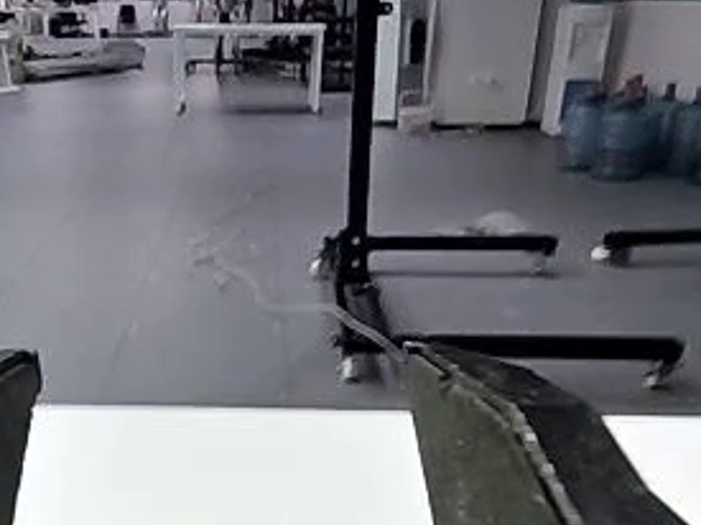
(1) Measure the spot at (615, 462) to the spot at (146, 454), straight line. Report lengths in mm. Reply in plain English.
Solution: Straight-line distance, the spot at (615, 462) to the spot at (146, 454): 354 millimeters.
(2) Estimate how far from the lens the spot at (615, 462) is. Report lengths in mm. Answer in a sentence.
Solution: In camera coordinates, the spot at (615, 462) has a depth of 70 millimeters.
(3) Is the spot at (534, 521) more distant from the camera than 40 millimeters? Reply YES or NO.
Solution: YES.
